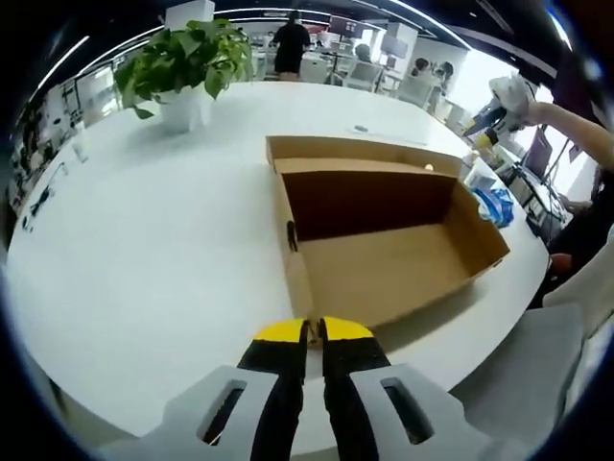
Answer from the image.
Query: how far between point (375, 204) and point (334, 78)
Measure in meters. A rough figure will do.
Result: 2.83 meters.
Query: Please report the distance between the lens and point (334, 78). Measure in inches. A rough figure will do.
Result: 87 inches.
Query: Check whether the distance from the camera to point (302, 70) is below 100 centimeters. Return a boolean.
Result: False
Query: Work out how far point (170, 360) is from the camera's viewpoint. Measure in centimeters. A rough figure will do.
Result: 14 centimeters.
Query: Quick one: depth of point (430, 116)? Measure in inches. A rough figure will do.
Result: 36 inches.
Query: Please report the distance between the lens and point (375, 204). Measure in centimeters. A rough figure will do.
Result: 25 centimeters.
